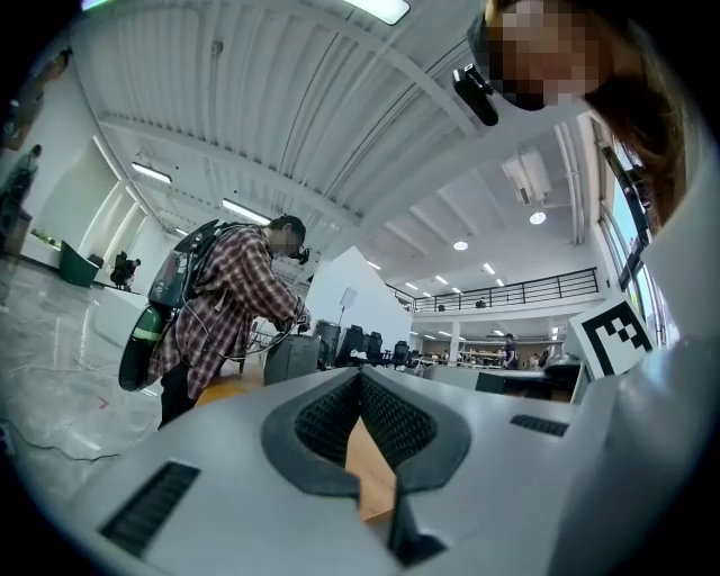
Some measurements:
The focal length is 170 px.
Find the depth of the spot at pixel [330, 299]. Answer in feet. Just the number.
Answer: 12.4
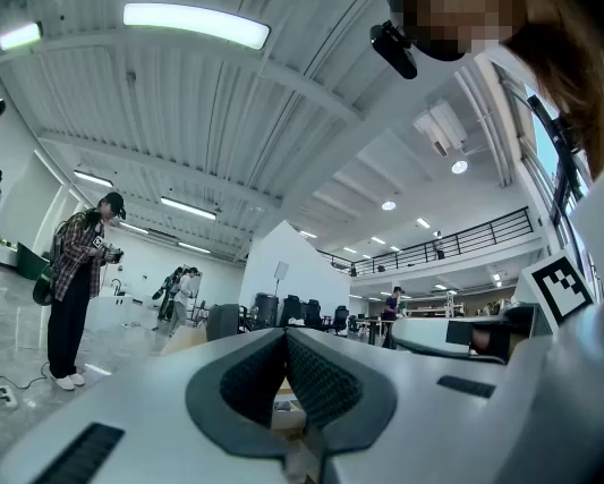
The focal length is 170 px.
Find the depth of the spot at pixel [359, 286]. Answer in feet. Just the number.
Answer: 18.8
